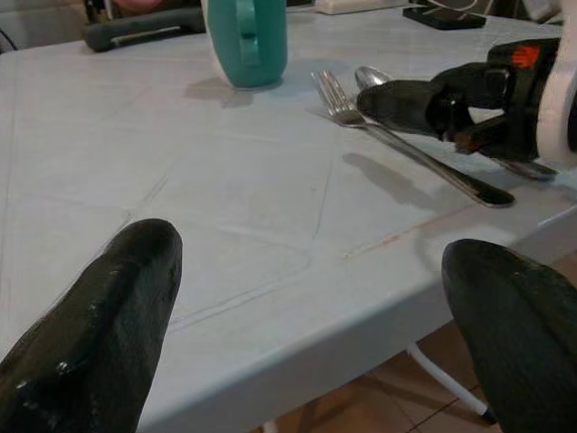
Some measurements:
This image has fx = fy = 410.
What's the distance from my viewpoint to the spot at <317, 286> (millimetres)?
183 mm
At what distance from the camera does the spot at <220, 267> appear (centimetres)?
19.7 cm
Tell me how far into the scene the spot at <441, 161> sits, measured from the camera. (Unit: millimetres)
270 mm
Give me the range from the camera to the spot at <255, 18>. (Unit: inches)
14.2 in
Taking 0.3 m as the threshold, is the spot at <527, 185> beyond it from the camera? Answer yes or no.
no
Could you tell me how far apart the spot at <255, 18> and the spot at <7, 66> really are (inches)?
17.7 in
